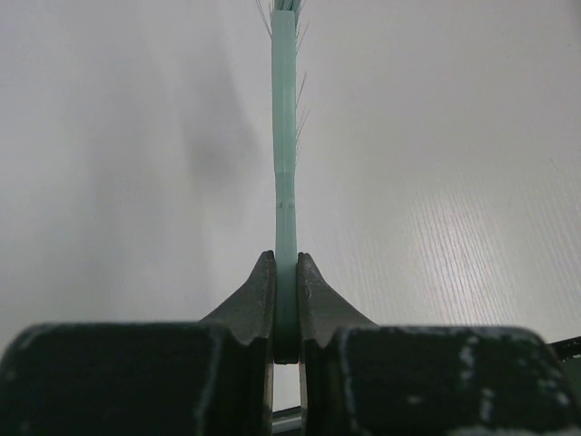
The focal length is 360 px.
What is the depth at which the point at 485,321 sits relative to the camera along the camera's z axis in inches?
13.01

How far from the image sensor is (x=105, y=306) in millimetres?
351

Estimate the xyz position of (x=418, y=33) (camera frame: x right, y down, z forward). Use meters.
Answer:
(0.125, -0.188, 0.353)

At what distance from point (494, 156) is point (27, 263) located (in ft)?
1.57

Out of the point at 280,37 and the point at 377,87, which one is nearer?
the point at 280,37

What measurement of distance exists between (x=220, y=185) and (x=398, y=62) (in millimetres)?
216

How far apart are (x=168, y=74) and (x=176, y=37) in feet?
0.13

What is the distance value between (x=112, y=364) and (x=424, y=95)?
0.37m

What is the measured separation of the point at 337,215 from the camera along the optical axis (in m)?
0.34

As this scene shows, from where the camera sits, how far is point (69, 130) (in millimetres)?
365

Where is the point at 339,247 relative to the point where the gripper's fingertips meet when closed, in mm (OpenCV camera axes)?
(47, 8, 193)

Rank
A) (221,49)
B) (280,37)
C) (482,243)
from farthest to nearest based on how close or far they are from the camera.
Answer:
(221,49), (482,243), (280,37)

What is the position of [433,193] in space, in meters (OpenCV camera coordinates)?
(0.135, -0.027, 0.341)

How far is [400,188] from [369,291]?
103 millimetres

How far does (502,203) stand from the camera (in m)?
0.34

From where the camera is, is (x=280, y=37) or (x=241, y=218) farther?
(x=241, y=218)

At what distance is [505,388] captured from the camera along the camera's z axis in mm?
32

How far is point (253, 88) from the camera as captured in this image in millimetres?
358

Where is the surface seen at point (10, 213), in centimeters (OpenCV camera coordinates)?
(-29.3, -0.8, 36.3)

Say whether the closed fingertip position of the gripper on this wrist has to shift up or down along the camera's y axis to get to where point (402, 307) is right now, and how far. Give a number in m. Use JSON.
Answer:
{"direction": "down", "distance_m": 0.064}

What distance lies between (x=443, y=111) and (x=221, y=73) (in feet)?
0.74

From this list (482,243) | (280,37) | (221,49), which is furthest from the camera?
(221,49)

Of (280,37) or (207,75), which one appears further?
(207,75)

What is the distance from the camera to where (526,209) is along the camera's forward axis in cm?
33.5

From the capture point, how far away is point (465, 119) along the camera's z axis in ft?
1.13

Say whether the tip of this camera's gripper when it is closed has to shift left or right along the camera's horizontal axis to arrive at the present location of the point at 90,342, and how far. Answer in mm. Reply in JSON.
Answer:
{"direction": "left", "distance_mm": 18}

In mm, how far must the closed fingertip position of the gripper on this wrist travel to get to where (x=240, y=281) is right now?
207
